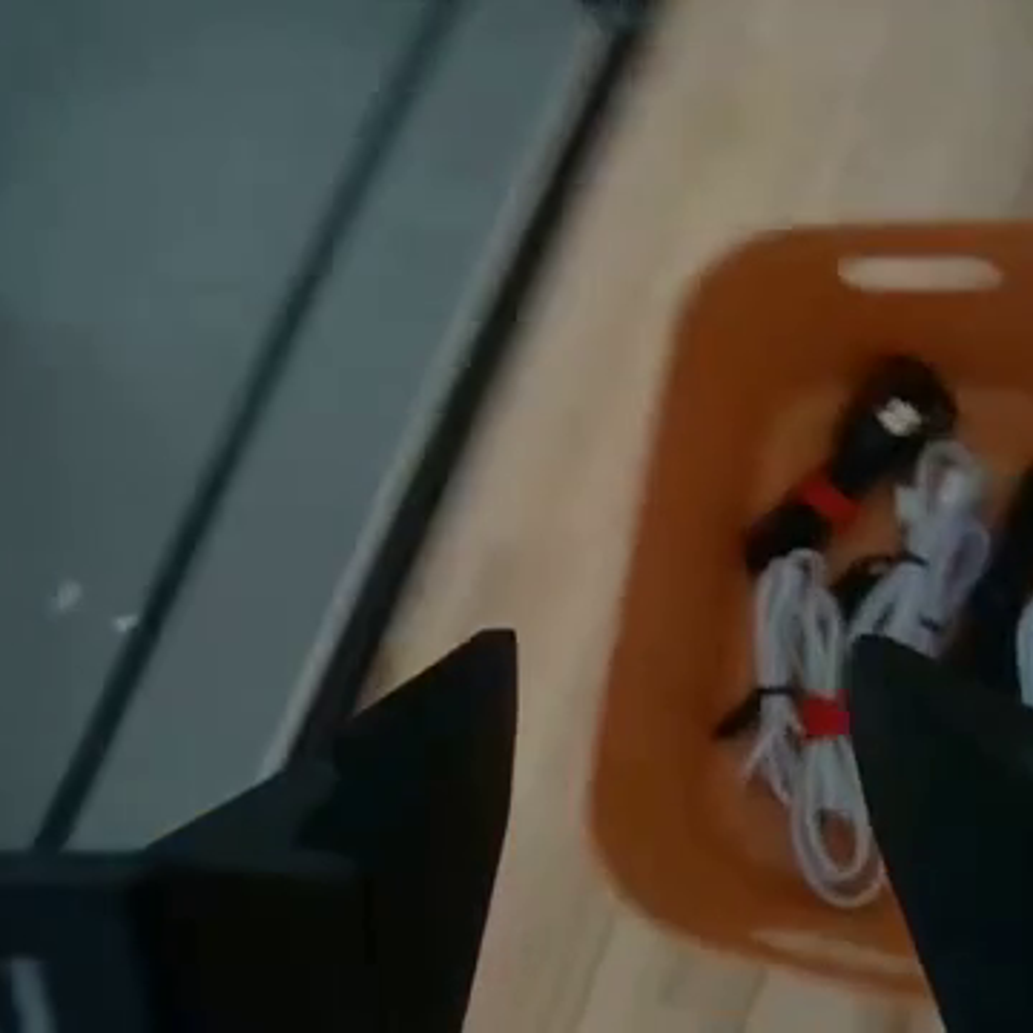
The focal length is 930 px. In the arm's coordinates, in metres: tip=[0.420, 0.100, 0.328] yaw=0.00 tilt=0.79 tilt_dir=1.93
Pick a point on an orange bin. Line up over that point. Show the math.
Orange bin: at (1025, 302)
Going straight down, the gripper lands at: (896, 836)
Offset right in the image: about 0.078 m
Offset up in the image: about 0.201 m
Image right, in the arm's axes = (cos(yaw), sin(yaw)) = (cos(0.00), sin(0.00)) = (1.000, 0.000)
Image up, in the arm's axes = (-sin(yaw), cos(yaw)) = (0.000, 1.000)
Move = offset right * image right + offset up * image up = 0.078 * (1.000, 0.000) + 0.201 * (0.000, 1.000) = (0.078, 0.201) m
Goal = tip + move = (0.420, 0.100) + (0.078, 0.201) = (0.498, 0.301) m
Length of the move = sqrt(0.078^2 + 0.201^2) = 0.216 m
Lined up already (within 0.02 m)? 0.216 >= 0.02, so no
